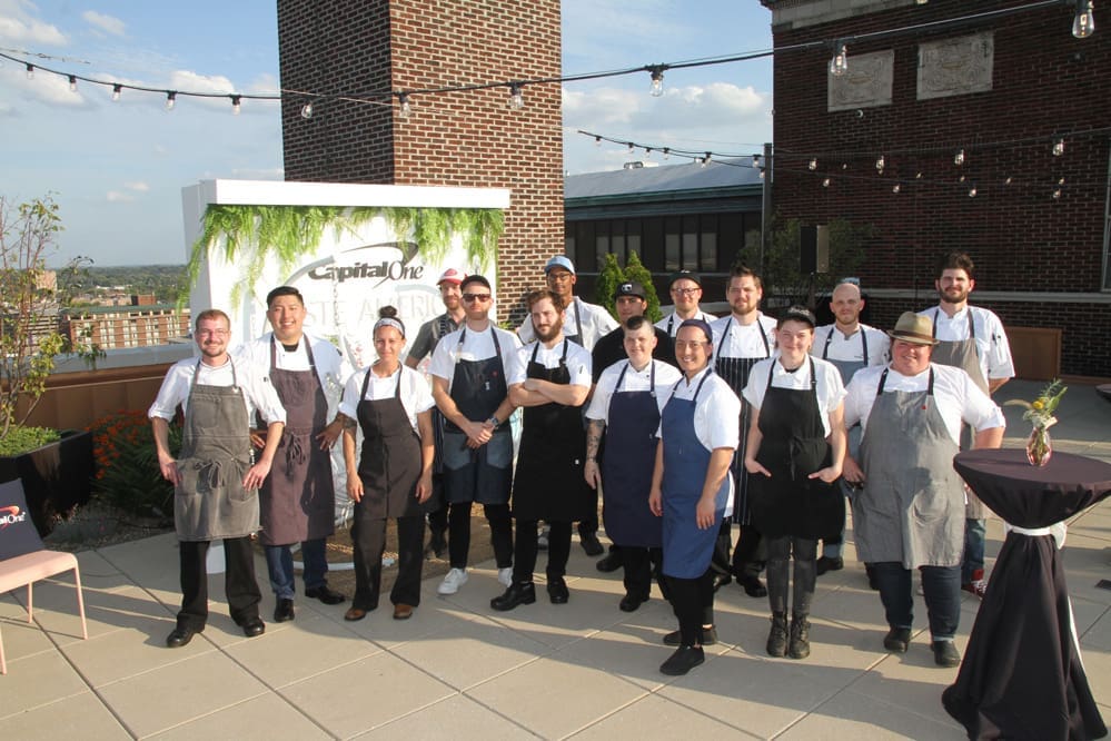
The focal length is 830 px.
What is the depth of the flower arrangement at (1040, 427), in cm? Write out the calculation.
Edge pixels: (1013, 399), (1040, 466)
Physical span ~ 31.6 cm
Span in the image = sqrt((1040 - 1013)**2 + (466 - 399)**2) = 72 px
Distance = focal length * physical span / span in the image = 830 * 31.6 / 72 = 364.3 cm
